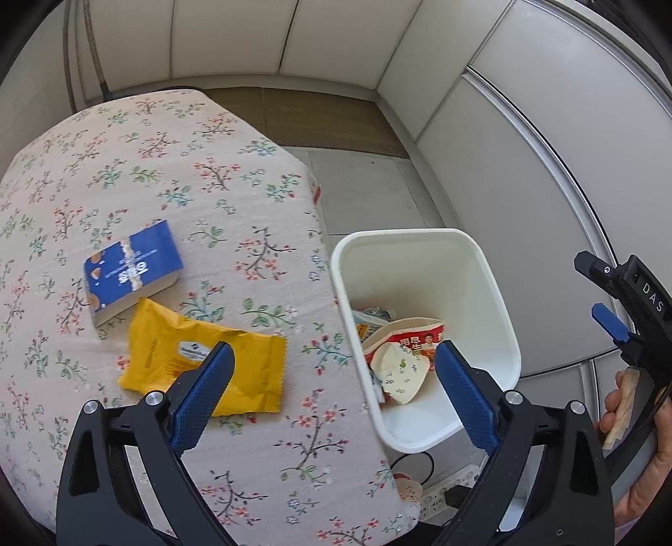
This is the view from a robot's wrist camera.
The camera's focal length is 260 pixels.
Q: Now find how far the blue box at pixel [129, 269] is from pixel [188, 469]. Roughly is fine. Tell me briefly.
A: It's about 6 in.
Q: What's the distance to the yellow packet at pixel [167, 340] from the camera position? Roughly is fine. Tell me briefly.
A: It's roughly 6 in from the lens.
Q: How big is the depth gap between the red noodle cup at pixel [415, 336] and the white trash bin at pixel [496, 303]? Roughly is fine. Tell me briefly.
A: Approximately 4 in.
